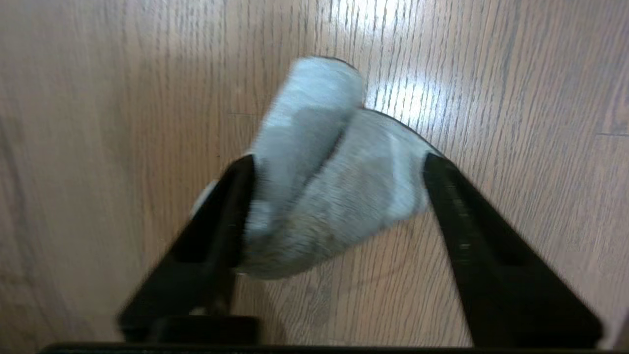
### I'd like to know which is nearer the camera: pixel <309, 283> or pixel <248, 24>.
Pixel <248, 24>

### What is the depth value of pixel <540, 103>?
Approx. 32.5 centimetres

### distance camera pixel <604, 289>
Approx. 37.3 centimetres

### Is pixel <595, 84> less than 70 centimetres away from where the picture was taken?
Yes

